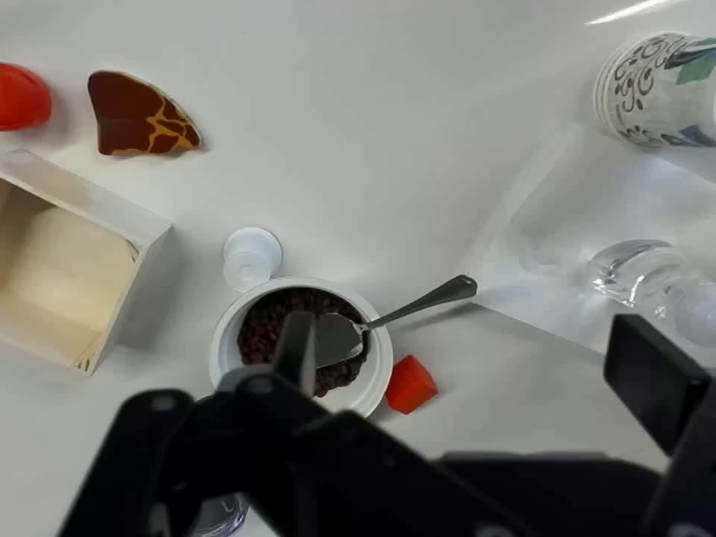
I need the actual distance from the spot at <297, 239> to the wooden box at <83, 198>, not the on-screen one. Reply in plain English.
Going straight from the spot at <297, 239> to the wooden box at <83, 198> covers 6.8 in.
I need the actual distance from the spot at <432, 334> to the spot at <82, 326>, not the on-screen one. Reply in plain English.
Going straight from the spot at <432, 334> to the spot at <82, 326> covers 12.8 in.
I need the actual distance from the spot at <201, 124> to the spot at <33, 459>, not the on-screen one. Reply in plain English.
Going straight from the spot at <201, 124> to the spot at <33, 459> covers 15.2 in.
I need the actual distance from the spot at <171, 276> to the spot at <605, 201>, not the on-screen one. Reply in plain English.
Going straight from the spot at <171, 276> to the spot at <605, 201> covers 15.2 in.
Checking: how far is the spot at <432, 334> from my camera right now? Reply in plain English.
The distance from the camera to the spot at <432, 334> is 20.5 in.
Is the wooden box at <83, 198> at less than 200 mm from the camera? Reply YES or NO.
NO.
